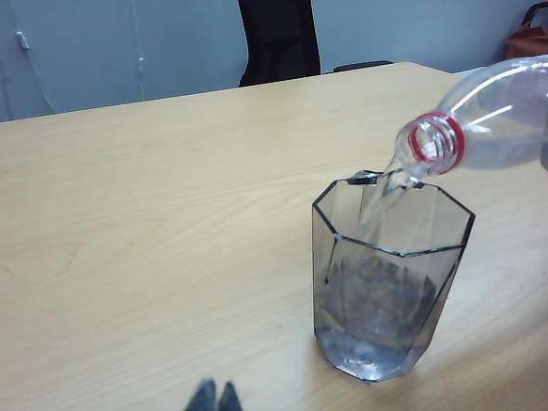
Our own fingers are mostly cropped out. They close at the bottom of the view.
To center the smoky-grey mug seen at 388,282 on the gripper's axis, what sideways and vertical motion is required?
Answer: right: 7.2 centimeters; down: 4.8 centimeters
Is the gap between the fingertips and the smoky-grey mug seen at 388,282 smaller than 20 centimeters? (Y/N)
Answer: Y
